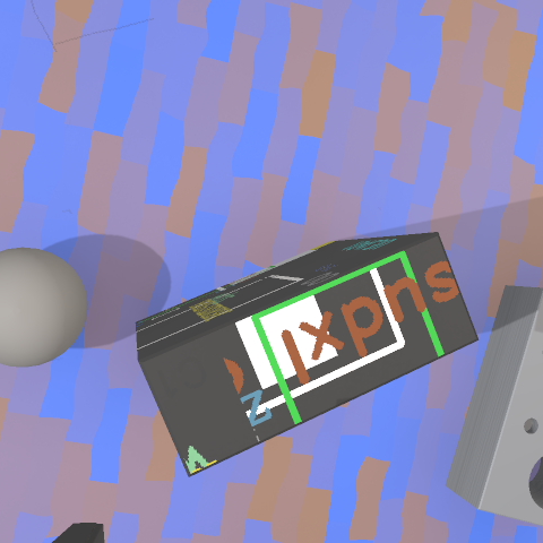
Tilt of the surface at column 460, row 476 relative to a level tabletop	90°
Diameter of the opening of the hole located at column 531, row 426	0.006 m
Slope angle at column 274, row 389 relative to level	0°
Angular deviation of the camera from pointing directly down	10°
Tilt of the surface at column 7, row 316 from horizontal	9°
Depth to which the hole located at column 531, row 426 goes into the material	0.005 m
